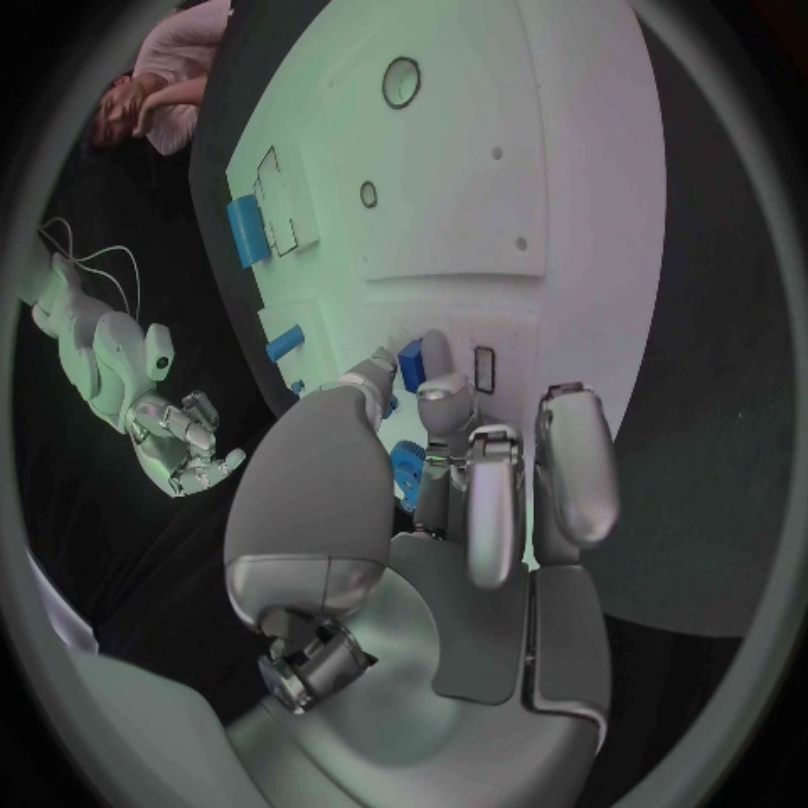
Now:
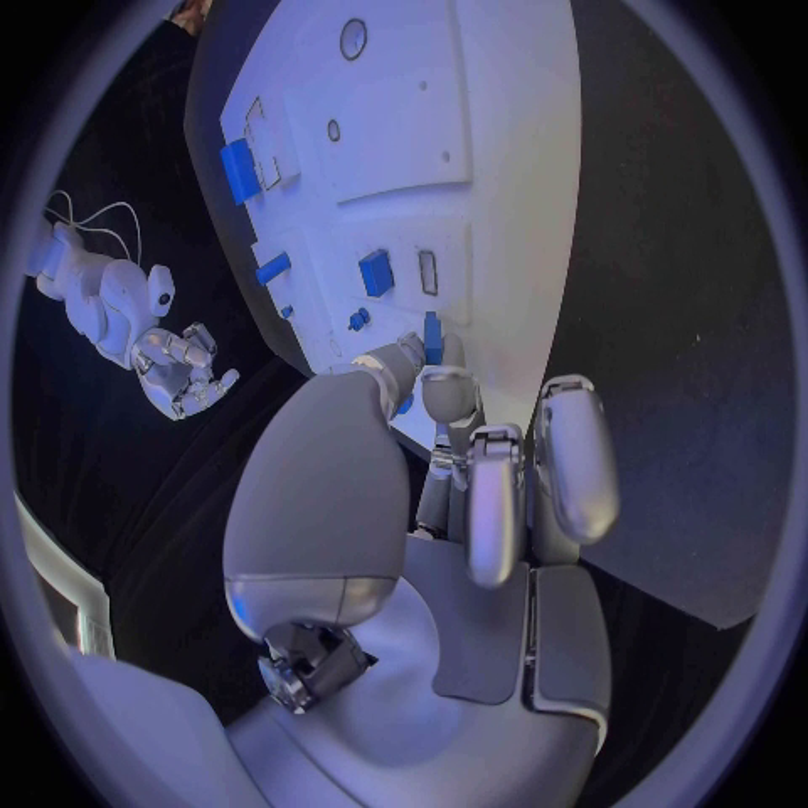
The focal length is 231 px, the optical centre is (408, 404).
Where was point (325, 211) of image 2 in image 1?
[350, 286]
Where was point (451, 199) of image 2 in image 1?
[518, 291]
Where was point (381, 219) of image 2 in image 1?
[426, 306]
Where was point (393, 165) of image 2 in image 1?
[448, 245]
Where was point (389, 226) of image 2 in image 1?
[437, 315]
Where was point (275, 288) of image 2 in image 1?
[286, 365]
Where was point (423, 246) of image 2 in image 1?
[480, 341]
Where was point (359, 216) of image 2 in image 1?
[395, 297]
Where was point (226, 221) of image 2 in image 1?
[230, 281]
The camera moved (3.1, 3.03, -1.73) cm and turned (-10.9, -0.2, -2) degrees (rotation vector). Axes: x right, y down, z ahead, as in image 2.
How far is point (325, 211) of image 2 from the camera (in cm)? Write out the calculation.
Match in image 1: (350, 286)
Lens distortion: too large to triangulate
Depth by eye ≈ 16.4 cm
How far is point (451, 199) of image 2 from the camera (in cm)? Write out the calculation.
Match in image 1: (518, 291)
Lens distortion: too large to triangulate
Depth by eye ≈ 10.6 cm
